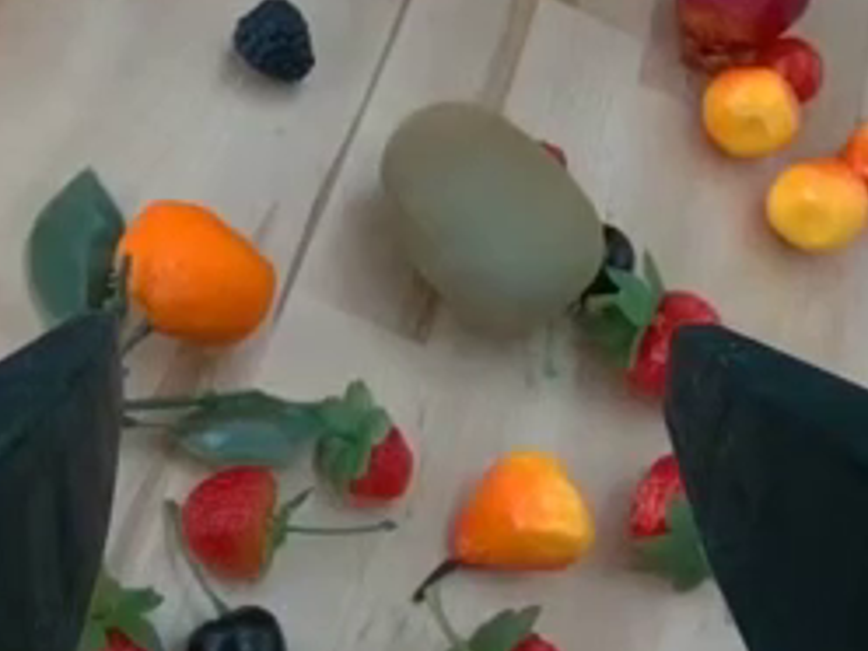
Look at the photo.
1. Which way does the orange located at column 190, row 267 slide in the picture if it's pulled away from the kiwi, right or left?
Left.
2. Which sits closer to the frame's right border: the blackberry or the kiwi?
The kiwi.
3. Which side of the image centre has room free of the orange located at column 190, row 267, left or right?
Right.
